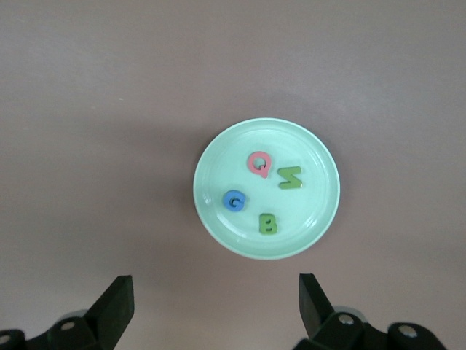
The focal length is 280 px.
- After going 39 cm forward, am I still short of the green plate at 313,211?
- no
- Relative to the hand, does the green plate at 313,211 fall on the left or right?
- right
